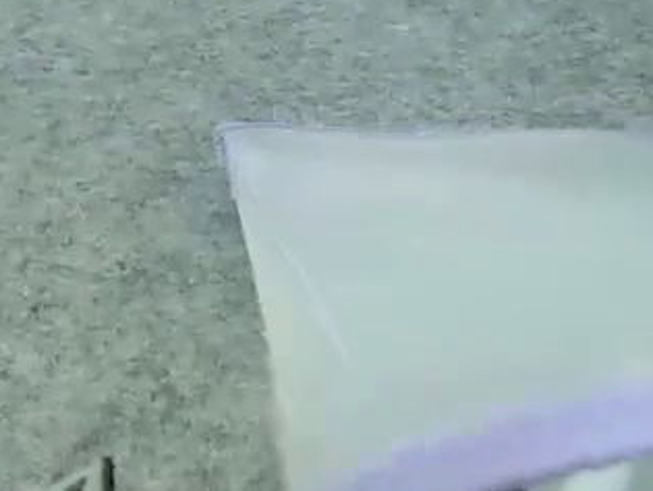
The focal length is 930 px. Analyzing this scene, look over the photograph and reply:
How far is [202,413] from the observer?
0.793 ft

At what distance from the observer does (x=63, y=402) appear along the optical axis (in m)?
0.24

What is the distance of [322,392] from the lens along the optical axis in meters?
0.22

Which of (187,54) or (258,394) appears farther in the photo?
(187,54)

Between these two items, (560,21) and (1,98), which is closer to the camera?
(1,98)

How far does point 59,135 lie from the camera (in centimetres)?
32.3

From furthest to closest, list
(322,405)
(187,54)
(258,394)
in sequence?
(187,54) > (258,394) > (322,405)

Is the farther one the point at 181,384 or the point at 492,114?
the point at 492,114

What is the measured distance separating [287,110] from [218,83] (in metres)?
0.03

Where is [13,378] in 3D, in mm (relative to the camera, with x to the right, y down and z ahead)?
(-85, 36, 244)

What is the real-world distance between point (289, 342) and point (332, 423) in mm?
33

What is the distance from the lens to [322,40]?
377 mm

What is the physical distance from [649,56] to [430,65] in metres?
0.08

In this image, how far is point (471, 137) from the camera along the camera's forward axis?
0.34m

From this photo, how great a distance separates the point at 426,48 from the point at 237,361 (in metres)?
0.17

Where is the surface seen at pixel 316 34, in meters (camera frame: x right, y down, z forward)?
(-0.005, -0.082, 0.380)

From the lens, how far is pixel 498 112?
35.0 cm

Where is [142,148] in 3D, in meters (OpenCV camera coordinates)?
(-0.063, -0.034, 0.321)

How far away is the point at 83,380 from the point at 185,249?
0.191ft

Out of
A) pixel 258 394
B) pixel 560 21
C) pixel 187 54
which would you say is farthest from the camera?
pixel 560 21

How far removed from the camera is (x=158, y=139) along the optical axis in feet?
1.07

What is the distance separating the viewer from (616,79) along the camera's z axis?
0.37 metres
